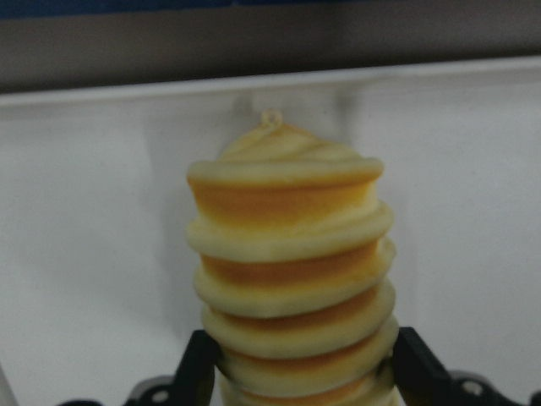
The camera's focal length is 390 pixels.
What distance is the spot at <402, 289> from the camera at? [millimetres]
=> 161
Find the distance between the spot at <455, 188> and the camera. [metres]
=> 0.145
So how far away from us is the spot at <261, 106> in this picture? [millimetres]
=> 130
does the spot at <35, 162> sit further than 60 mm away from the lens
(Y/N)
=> Y
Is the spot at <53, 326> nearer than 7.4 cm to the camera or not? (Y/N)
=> N
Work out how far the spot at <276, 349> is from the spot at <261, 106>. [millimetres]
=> 76
